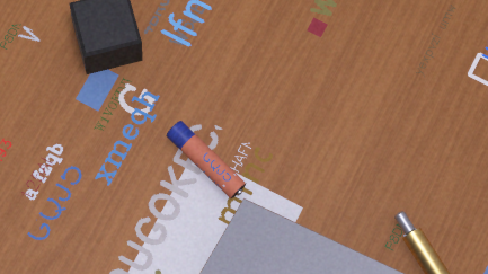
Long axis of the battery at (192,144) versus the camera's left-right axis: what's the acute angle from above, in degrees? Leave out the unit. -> 44
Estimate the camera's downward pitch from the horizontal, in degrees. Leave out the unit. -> 74
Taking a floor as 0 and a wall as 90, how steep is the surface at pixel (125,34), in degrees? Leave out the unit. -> 0
